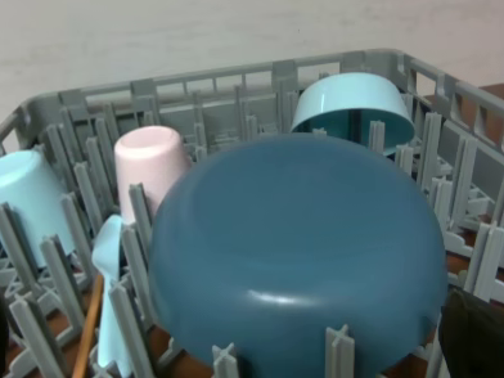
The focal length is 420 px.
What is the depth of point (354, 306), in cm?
20.1
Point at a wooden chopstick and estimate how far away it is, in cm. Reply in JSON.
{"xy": [86, 338], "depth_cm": 28.8}
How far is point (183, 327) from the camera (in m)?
0.233
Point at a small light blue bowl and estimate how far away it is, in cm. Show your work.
Location: (352, 99)
Edge pixels: (302, 95), (410, 121)
Span in pixels = √((410 − 302)² + (121 − 95)²) = 111 px
Real span ≈ 10.4 cm
Depth = focal length × real span / span in pixels = 420 × 10.4 / 111 = 39.4 cm
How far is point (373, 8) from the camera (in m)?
0.584
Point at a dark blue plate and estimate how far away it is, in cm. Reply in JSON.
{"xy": [298, 252], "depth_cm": 22.1}
